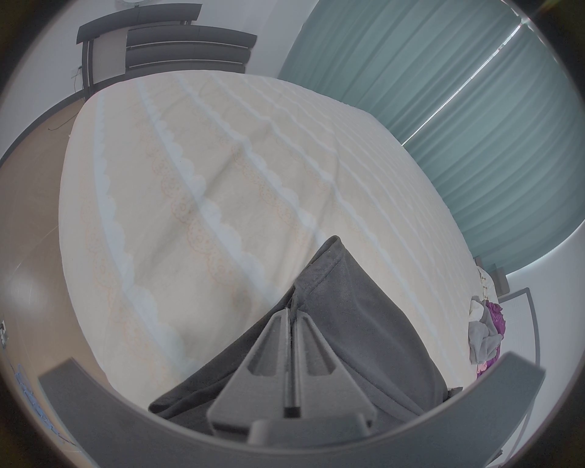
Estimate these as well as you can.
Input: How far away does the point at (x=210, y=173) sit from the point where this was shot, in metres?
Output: About 0.135 m.
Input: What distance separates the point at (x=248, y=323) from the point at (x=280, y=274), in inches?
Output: About 1.8 in.
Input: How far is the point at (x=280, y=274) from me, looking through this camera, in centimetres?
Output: About 12.6 cm.
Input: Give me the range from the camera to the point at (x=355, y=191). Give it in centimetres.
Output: About 23.7 cm.
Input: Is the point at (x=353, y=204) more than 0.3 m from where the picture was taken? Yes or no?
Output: No.
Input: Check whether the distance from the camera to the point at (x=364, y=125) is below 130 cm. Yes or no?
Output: Yes.
